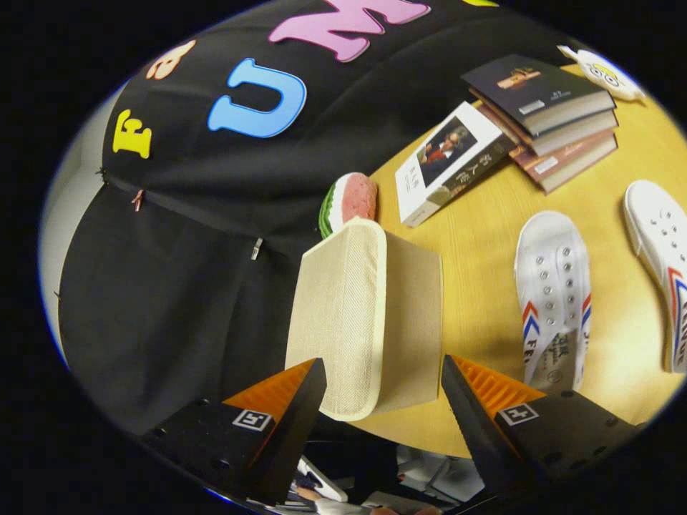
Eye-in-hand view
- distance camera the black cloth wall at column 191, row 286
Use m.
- Looks like 0.88 meters.
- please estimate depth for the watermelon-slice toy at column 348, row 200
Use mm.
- 546 millimeters.
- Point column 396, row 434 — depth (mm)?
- Roughly 324 millimeters from the viewpoint.
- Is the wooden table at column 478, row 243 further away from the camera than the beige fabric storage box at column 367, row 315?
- Yes
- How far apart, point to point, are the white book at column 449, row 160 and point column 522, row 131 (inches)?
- Roughly 6 inches in a straight line.
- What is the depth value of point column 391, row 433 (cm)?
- About 34 centimeters.
